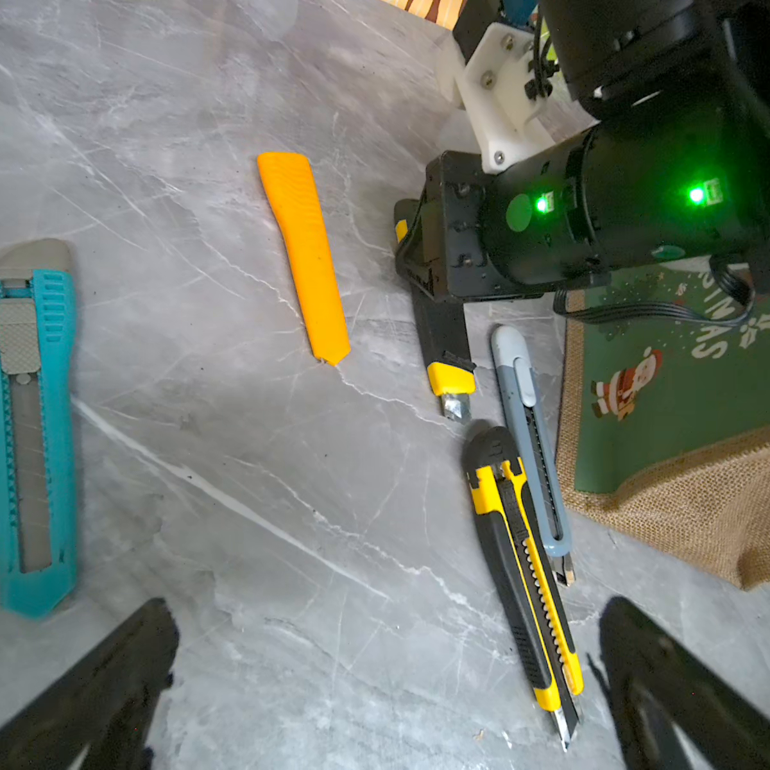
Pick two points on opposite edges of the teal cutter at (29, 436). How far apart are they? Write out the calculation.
Actual size ≈ 15.5 cm
Edge pixels: (28, 242), (30, 617)
Apparent size = √((30 − 28)² + (617 − 242)²) = 375 px
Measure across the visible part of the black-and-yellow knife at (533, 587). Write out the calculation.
Actual size ≈ 3.4 cm
Edge pixels: (500, 597), (554, 581)
Apparent size = √((554 − 500)² + (597 − 581)²) = 56 px
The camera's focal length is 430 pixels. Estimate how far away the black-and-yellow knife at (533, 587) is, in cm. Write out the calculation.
Distance = focal length × actual size ÷ apparent size = 430 × 3.4 ÷ 56 = 26.1 cm
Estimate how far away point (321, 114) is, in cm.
33.8
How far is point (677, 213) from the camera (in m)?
0.142
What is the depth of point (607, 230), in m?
0.163
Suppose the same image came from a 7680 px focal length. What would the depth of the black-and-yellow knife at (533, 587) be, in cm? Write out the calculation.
Distance = focal length × actual size ÷ apparent size = 7680 × 3.4 ÷ 56 = 466.3 cm
